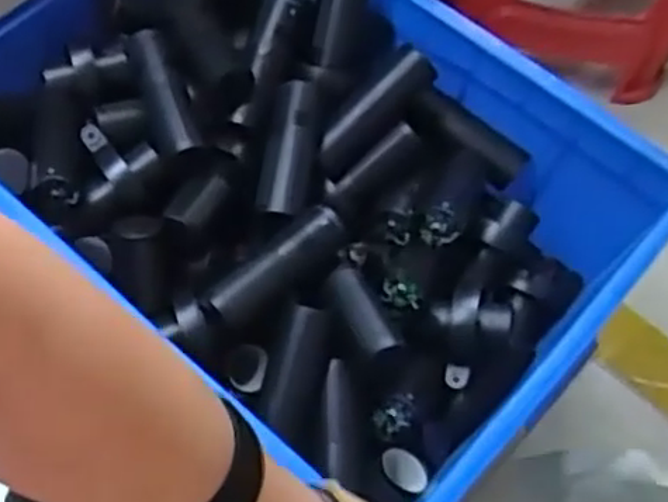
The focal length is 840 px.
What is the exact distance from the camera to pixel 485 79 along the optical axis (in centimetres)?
107.2

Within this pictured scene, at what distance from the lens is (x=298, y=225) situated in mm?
883

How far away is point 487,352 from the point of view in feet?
3.158

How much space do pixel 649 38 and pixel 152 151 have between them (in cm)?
89.1

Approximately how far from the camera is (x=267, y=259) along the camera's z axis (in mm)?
858

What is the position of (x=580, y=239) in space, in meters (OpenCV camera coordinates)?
(0.285, -0.011, 1.069)

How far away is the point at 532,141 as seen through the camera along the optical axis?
1.098 metres

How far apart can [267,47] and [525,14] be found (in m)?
0.600

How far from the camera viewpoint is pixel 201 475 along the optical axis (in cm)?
29.4

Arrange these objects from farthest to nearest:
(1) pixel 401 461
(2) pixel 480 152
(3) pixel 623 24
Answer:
(3) pixel 623 24, (2) pixel 480 152, (1) pixel 401 461

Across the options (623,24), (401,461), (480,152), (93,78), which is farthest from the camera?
(623,24)

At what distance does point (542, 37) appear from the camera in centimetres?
144.3

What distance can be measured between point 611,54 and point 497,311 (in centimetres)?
67.4

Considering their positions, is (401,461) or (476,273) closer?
(401,461)

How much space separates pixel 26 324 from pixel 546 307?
898mm

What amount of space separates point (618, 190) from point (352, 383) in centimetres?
38.4

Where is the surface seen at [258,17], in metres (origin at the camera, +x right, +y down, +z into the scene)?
(-0.091, -0.270, 0.992)

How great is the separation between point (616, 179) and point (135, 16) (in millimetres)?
587

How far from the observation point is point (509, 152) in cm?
111.5

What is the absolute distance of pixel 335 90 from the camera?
39.02 inches

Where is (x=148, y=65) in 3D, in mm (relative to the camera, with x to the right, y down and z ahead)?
(-211, -210, 944)

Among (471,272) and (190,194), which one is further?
(471,272)

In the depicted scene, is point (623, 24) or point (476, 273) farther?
point (623, 24)
